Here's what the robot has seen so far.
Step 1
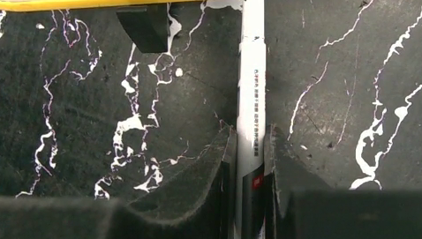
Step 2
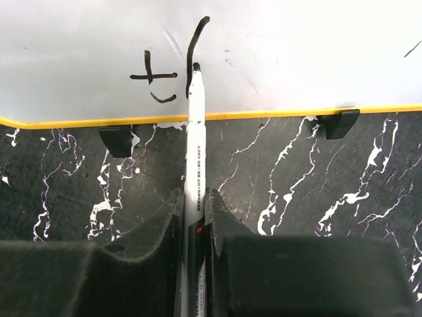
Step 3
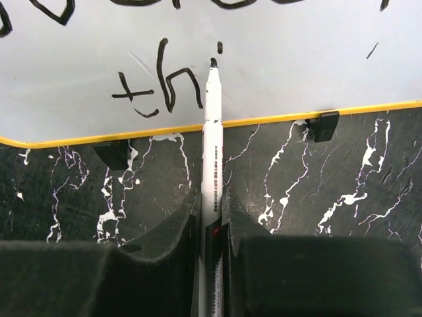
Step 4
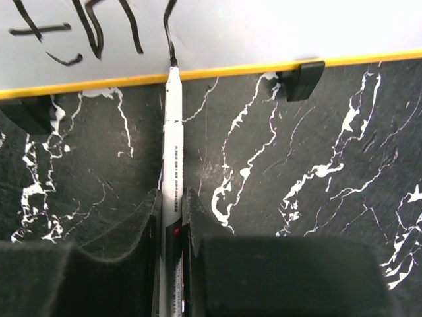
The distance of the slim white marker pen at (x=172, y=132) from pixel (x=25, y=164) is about 12 cm.
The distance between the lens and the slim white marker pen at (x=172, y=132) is 14 cm.
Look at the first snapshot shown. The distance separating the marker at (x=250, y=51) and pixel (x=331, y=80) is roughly 8 cm.
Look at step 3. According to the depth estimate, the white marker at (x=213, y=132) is 14 cm from the camera.
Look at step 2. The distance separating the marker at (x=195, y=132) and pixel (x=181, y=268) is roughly 6 cm.
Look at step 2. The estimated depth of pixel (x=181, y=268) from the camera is 12 cm.
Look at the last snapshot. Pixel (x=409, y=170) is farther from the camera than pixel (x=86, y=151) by 4 cm.
